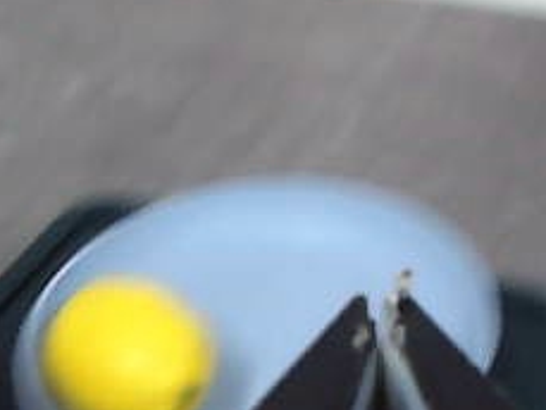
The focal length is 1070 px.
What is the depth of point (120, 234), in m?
0.512
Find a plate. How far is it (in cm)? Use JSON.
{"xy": [294, 265], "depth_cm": 52.0}
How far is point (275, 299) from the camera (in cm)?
50.3
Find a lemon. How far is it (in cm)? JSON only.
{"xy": [129, 356], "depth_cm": 40.5}
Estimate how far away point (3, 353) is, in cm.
47.4
